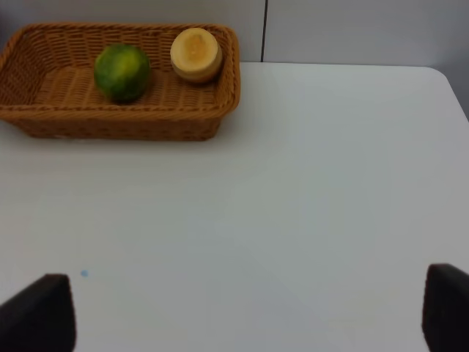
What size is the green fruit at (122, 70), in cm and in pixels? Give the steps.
Actual size ≈ 7.1 cm
Opposite edges: (122, 44), (122, 101)
Apparent size = 101 - 44 = 57 px
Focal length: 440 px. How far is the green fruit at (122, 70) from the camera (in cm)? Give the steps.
Distance from the camera = focal length * actual size / apparent size = 440 * 7.1 / 57 = 54.8 cm
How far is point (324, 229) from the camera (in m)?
0.45
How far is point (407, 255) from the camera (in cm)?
43.0
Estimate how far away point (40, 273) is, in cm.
41.3
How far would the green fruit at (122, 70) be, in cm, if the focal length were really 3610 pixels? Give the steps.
Distance from the camera = focal length * actual size / apparent size = 3610 * 7.1 / 57 = 449.7 cm
